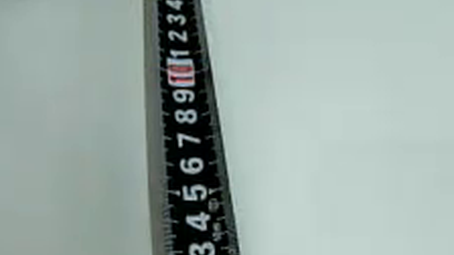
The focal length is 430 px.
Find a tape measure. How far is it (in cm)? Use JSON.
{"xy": [201, 251], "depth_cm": 12.3}
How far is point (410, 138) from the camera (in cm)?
16.7
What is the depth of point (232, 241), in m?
0.13
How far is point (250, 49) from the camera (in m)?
0.19
